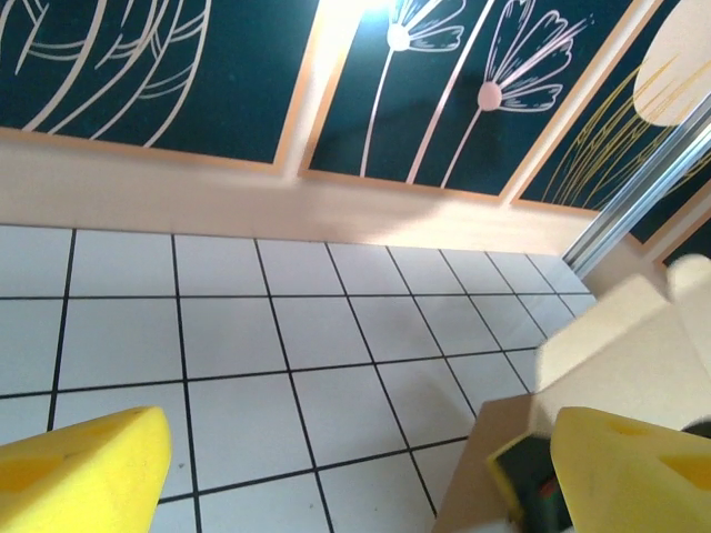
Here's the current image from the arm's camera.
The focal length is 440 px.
[request] depth from camera for the surface at [623, 323]
[reply] 37.5 centimeters
[request] Find the depth of the surface at [221, 214].
[reply] 52.4 centimeters
[request] Camera distance of the surface at [366, 323]?
[reply] 53.1 centimeters
[request] Which is the far one, the surface at [427, 41] or the surface at [686, 412]?
[reply] The surface at [427, 41]
[request] In this photo, does the surface at [377, 33] lie less than 17 centimeters from the point the shot was taken from?
[reply] No
[request] What is the distance between the camera and the surface at [122, 217]?
[reply] 48.4 centimeters
[request] Based on this photo, what's the distance between the surface at [366, 323] and the surface at [122, 217]?
[reply] 30.1 centimeters
[request] Between the surface at [686, 412] and the surface at [427, 41], what's the distance?
[reply] 41.1 centimeters
